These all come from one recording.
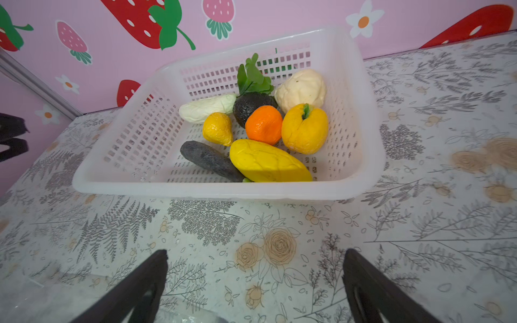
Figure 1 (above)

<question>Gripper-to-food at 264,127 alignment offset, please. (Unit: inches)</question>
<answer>0.6 to the right, 0.2 up</answer>
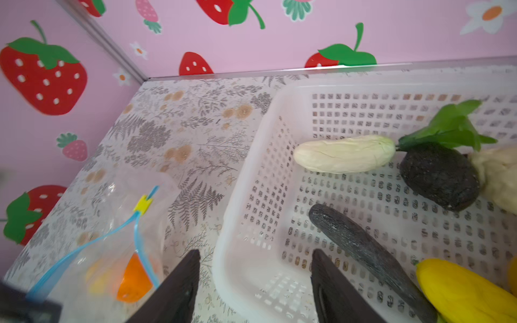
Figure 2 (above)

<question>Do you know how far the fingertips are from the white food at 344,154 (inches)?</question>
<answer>8.2</answer>
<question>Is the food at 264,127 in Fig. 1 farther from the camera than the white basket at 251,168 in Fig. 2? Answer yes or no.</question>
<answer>Yes</answer>
